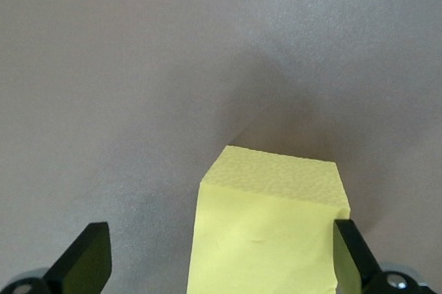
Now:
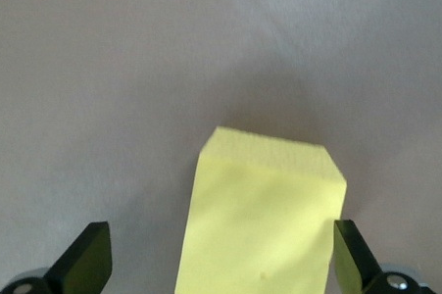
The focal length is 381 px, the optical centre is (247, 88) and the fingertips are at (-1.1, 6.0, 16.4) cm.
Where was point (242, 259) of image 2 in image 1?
[248, 286]
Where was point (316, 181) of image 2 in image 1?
[318, 205]
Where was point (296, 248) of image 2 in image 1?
[302, 275]
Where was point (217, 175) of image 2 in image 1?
[218, 203]
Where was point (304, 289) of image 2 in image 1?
out of view
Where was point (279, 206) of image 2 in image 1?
[283, 232]
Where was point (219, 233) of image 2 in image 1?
[223, 260]
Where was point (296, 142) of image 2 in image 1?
[306, 160]
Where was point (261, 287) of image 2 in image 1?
out of view
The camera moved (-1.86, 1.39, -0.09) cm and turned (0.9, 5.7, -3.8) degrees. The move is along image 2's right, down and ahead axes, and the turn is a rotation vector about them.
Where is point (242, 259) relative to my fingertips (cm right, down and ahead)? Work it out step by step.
Match in image 1: (248, 286)
Lens distortion: small
Corrected for the turn = (248, 286) rotated by (-0.9, -5.7, 3.8) degrees = (196, 293)
Disparity in x = 196 - 242 = -46 px
Pixels from centre = 196 - 247 = -51 px
Depth = (focal length × move right - pixels from centre × move ahead) / disparity = (381 × (-1.86) - (-51) × (-0.09)) / (-46) = (-708.66 - 4.59) / (-46) = -713.25 / (-46) = 15.5 cm
Right of the camera = (x - centre x) × depth / focal length = (242 - 247) × 15.5 / 381 = -0.2 cm
Down from the camera = (y - centre y) × depth / focal length = (259 - 88) × 15.5 / 381 = 7.0 cm
From the fingertips = (right, down, depth) - fingertips = (-0.2, 7.0, 15.5) - (-1.1, 6.0, 16.4) = (0.9, 1.0, -0.9) cm
Between the fingers? yes
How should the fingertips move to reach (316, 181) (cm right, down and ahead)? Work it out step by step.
Match in image 1: (318, 205)
Lens distortion: small
Corrected for the turn = (318, 205) rotated by (-0.9, -5.7, 3.8) degrees = (272, 213)
Disparity in x = 272 - 316 = -44 px
Pixels from centre = 272 - 247 = 25 px
Depth = (focal length × move right - pixels from centre × move ahead) / disparity = (381 × (-1.86) - 25 × (-0.09)) / (-44) = (-708.66 - (-2.25)) / (-44) = -706.41 / (-44) = 16.1 cm
Right of the camera = (x - centre x) × depth / focal length = (316 - 247) × 16.1 / 381 = 2.9 cm
Down from the camera = (y - centre y) × depth / focal length = (181 - 88) × 16.1 / 381 = 3.9 cm
From the fingertips = (right, down, depth) - fingertips = (2.9, 3.9, 16.1) - (-1.1, 6.0, 16.4) = (4.0, -2.1, -0.3) cm
Between the fingers? no
